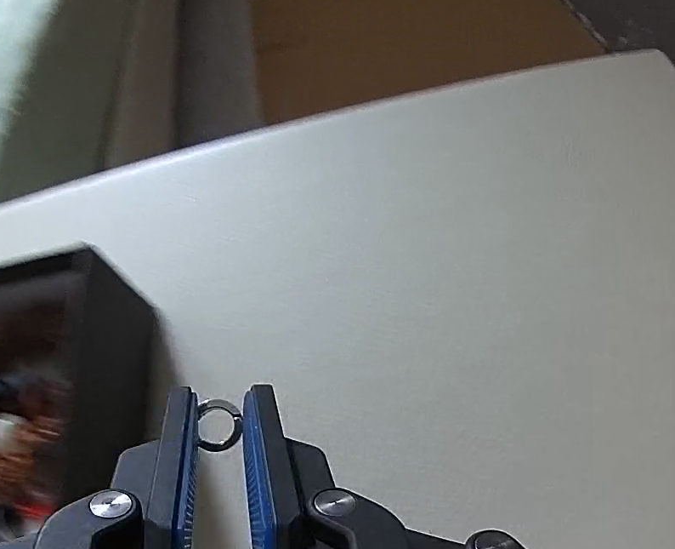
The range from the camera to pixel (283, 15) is 109.7 cm.
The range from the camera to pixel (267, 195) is 25.6 cm.
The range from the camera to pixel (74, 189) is 29.1 cm.
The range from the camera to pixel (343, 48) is 98.8 cm.
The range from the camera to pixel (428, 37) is 95.3 cm.
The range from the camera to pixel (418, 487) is 17.6 cm.
